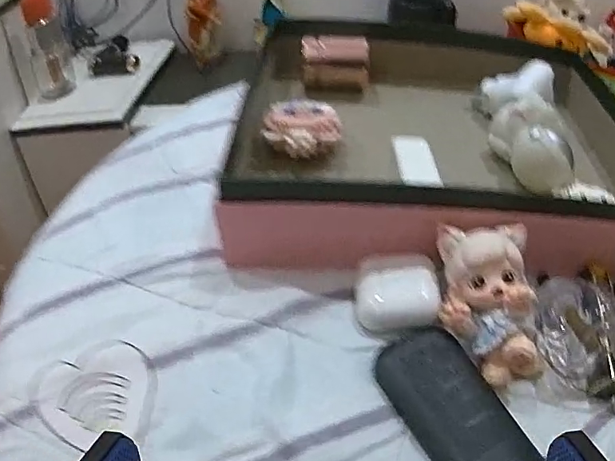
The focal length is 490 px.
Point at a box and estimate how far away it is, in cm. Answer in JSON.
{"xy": [339, 210], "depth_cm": 23.9}
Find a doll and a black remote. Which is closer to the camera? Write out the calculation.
Doll: at (490, 297), depth: about 22.4 cm
Black remote: at (463, 426), depth: about 20.0 cm
Compare the depths: 20.0 < 22.4
Closer to the camera: black remote
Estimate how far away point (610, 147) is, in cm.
33.4
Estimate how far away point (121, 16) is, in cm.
103.9
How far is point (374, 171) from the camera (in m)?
0.32
